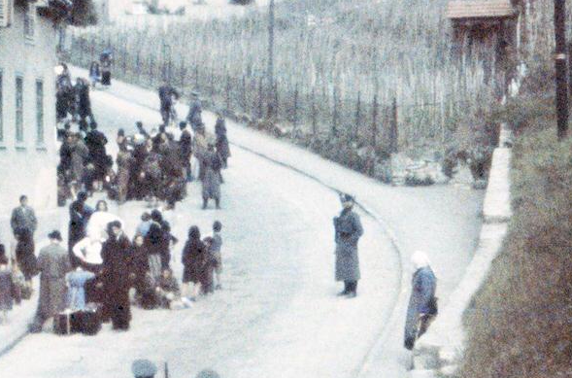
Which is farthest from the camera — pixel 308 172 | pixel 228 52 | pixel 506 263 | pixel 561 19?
pixel 228 52

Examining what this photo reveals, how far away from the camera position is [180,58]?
62.6 m

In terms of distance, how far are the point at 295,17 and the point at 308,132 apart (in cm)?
1887

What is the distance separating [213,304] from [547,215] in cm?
819

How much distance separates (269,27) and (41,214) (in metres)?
26.7

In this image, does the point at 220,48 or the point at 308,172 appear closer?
the point at 308,172

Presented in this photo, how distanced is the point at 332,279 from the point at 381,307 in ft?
10.9

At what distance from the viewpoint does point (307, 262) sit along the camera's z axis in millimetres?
30941

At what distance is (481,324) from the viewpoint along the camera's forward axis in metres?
17.4

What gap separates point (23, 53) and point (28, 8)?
1.10 m

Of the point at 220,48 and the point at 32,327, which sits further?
the point at 220,48

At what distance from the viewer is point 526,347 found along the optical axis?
1377 centimetres

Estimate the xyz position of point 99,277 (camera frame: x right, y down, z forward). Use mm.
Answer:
(-3141, 1492, 24640)

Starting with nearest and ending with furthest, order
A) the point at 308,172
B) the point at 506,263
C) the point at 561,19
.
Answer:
the point at 506,263, the point at 561,19, the point at 308,172

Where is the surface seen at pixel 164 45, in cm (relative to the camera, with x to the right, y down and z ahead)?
(-533, -631, 6426)

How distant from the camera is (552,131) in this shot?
32536mm

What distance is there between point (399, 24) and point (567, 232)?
1517 inches

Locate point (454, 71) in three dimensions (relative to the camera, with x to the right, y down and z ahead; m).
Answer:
(5.07, -3.55, 44.74)

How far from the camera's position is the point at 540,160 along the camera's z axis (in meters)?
28.0

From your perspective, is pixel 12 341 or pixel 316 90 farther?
pixel 316 90

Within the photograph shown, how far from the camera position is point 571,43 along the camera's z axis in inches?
1352

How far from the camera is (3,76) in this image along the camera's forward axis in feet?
107

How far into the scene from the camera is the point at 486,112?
41881 millimetres
